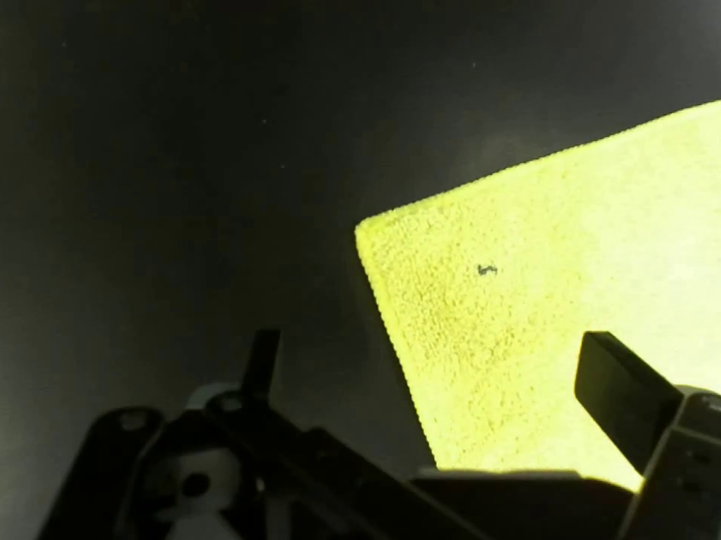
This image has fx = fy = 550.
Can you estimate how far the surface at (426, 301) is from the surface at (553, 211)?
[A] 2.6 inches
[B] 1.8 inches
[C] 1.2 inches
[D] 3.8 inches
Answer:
[A]
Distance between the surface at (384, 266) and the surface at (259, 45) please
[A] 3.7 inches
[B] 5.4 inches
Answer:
[A]
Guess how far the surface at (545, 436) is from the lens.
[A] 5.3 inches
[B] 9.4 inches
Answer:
[B]
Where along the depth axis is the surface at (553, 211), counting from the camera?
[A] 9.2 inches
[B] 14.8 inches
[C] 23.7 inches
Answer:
[A]
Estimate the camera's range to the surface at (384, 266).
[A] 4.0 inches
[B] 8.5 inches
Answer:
[B]
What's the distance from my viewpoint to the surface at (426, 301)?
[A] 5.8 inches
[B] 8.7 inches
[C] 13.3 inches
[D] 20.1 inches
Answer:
[B]
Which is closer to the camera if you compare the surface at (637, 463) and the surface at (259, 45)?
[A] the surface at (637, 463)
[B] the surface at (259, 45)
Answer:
[A]
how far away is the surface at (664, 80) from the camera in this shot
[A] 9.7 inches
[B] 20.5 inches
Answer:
[A]
